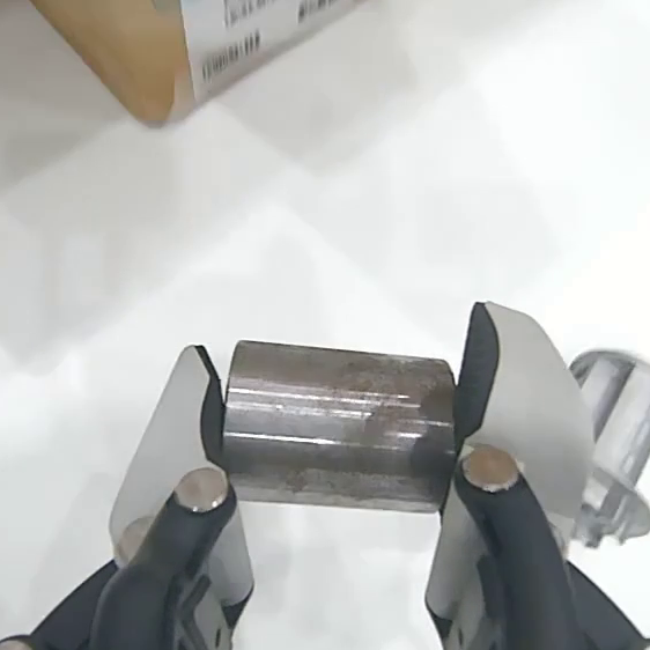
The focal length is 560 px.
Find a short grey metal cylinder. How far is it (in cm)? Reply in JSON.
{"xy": [318, 427], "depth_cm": 11.5}
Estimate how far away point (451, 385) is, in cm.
11.9
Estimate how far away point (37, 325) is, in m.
0.221
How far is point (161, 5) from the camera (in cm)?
19.3
